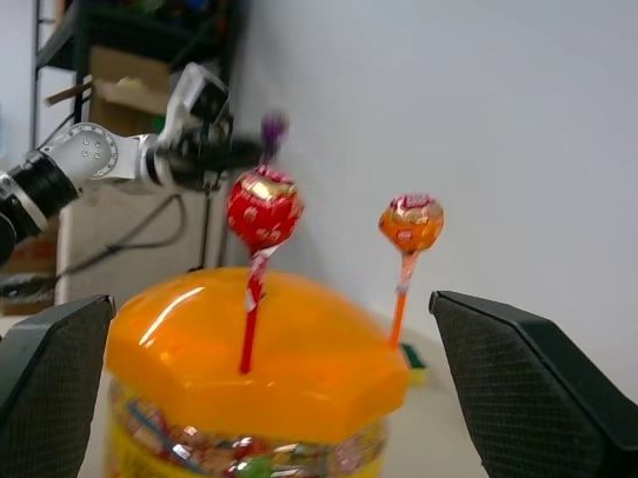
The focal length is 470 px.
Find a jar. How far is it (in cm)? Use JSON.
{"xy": [233, 467], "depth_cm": 17.2}
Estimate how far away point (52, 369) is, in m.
0.071
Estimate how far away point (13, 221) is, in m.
0.425
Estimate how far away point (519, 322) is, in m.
0.074
